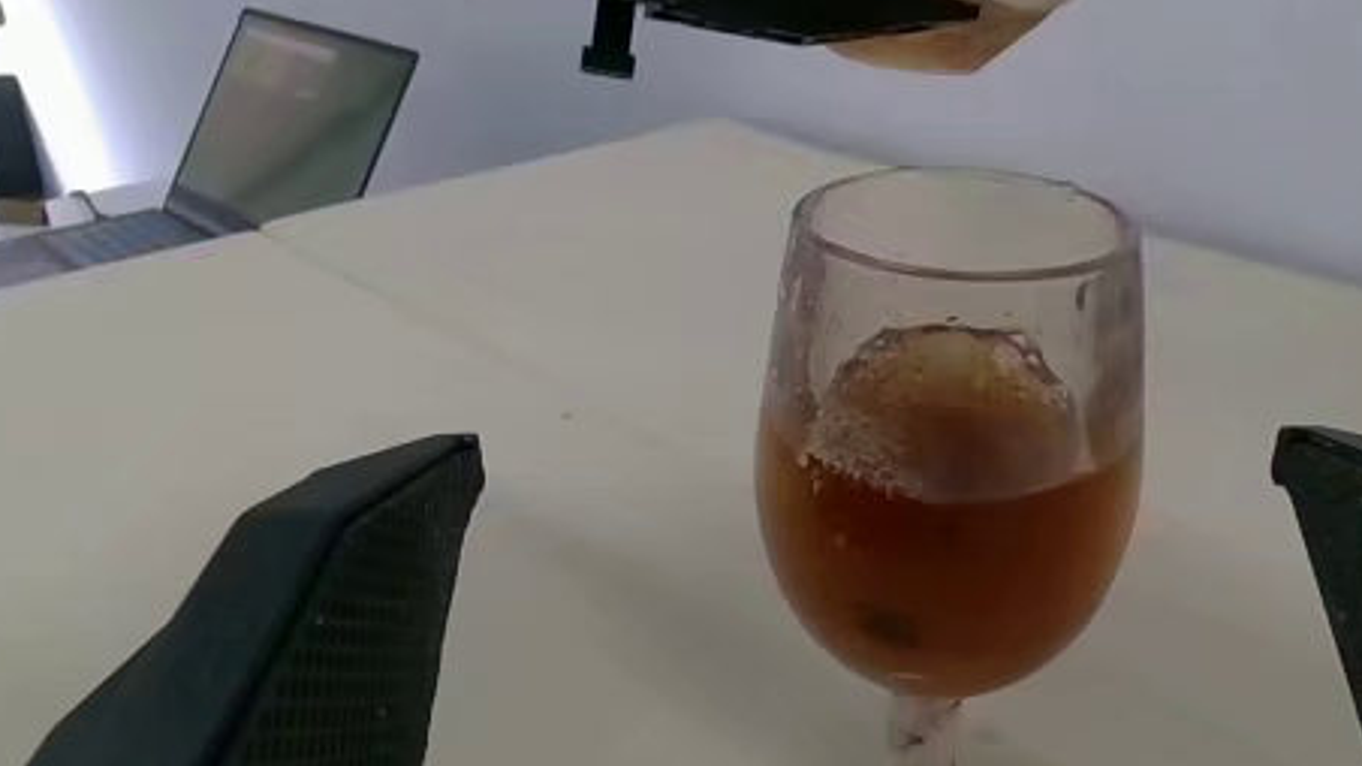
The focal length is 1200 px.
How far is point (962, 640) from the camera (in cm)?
19.5
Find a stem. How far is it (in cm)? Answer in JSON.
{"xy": [920, 734], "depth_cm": 23.7}
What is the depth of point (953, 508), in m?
0.185
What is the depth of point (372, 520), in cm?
7.9
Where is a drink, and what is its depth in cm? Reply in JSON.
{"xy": [947, 523], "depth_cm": 18.5}
